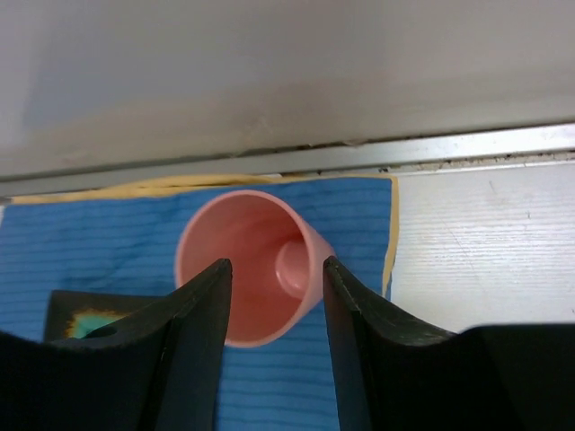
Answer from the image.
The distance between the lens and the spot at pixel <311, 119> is 0.292 m.
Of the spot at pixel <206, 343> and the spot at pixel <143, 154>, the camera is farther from the spot at pixel <143, 154>.
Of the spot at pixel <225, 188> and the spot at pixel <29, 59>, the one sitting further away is the spot at pixel <225, 188>.
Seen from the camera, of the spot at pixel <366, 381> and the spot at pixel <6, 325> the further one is the spot at pixel <6, 325>.
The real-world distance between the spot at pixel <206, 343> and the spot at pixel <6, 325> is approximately 0.431 m.
